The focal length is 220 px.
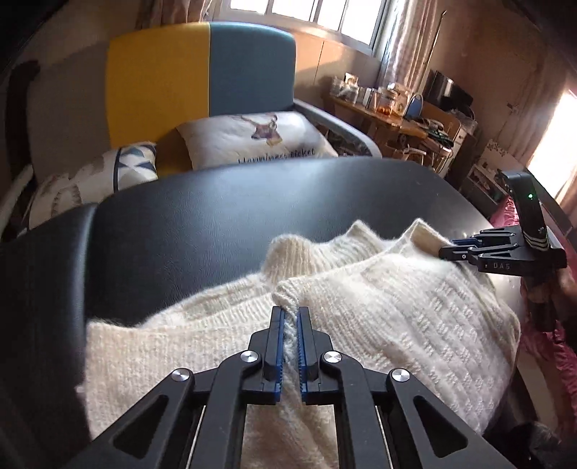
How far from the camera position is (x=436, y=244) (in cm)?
24.5

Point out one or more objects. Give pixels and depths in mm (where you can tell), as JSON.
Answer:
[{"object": "bright window", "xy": [317, 14]}, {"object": "sweater", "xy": [379, 318]}, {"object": "cluttered desk", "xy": [396, 115], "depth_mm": 1149}, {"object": "black table", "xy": [216, 216], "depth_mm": 268}, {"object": "deer pillow", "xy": [252, 141], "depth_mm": 613}, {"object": "sofa", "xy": [202, 75], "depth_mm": 548}]

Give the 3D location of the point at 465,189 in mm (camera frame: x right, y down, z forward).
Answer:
(2053, -722, 1862)

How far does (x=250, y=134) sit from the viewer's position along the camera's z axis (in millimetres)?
619

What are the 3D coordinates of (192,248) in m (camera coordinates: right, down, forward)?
(-0.105, -0.005, 0.229)

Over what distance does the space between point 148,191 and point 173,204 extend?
64 mm

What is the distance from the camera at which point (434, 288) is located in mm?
177

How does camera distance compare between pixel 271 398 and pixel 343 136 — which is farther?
pixel 343 136

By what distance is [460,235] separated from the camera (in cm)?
36.4

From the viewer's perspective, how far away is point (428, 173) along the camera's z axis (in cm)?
56.6

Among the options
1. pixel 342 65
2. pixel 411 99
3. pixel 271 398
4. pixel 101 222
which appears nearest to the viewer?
pixel 271 398

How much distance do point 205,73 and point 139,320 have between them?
0.807 meters

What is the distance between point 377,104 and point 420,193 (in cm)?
90.0

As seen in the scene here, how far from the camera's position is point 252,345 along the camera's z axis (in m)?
0.087

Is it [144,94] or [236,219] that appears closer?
[236,219]

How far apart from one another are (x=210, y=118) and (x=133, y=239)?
0.602 meters

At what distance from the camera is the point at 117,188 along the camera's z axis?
417mm

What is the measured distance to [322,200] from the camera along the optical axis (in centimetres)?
33.0
